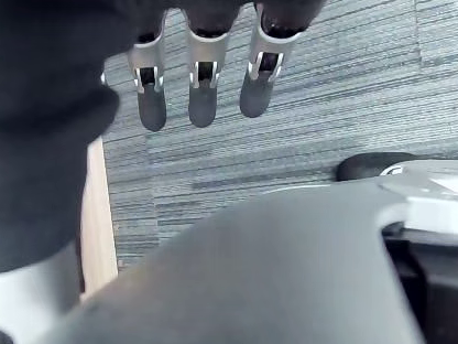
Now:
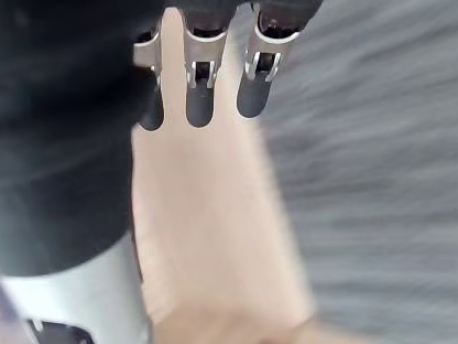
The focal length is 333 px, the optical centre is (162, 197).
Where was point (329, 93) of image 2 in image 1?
[157, 213]
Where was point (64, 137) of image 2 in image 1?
on the gripper
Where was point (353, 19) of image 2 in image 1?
[179, 163]
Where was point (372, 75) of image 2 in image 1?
[187, 209]
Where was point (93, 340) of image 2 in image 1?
on the gripper
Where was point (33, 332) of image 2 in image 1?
on the gripper
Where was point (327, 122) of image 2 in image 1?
[154, 236]
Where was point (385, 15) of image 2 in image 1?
[199, 168]
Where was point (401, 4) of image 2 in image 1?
[209, 164]
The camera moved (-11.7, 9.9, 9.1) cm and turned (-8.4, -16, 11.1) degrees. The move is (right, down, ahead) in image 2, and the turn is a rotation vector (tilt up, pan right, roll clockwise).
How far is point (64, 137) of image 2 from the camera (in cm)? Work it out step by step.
In image 1: it moves with the camera, so can't triangulate
Depth: about 5.7 cm
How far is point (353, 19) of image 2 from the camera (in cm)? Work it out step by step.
In image 1: (179, 163)
Lens distortion: small
With the camera's turn undone = (179, 163) rotated by (8.4, 16, -11.1) degrees = (265, 97)
Shift in x = 265 - 353 = -88 px
Pixels from centre = 265 - 162 = 103 px
Depth = (focal length * move right - pixels from centre * move ahead) / shift = (333 * (-11.7) - 103 * 9.1) / (-88) = (-3896.1 - 937.3) / (-88) = -4833.4 / (-88) = 54.9 cm
